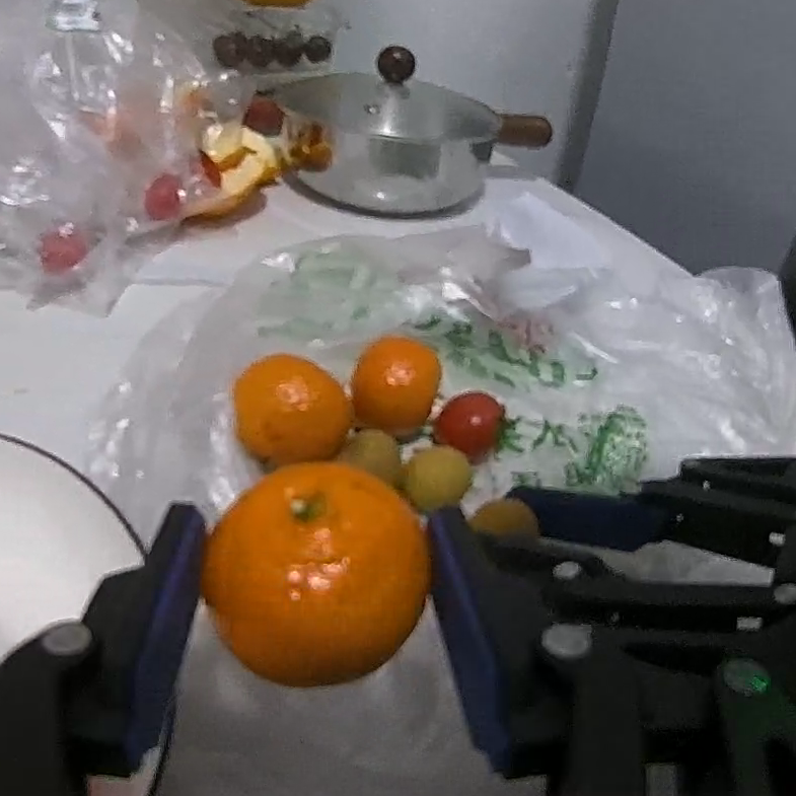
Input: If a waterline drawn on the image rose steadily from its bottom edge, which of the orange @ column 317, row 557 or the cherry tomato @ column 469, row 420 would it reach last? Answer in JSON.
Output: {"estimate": "the cherry tomato"}
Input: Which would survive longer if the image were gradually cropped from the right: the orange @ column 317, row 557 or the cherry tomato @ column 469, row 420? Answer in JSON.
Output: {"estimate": "the orange"}
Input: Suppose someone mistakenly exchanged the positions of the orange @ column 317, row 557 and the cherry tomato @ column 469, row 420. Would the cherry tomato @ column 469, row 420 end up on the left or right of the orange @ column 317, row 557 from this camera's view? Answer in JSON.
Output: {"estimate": "left"}
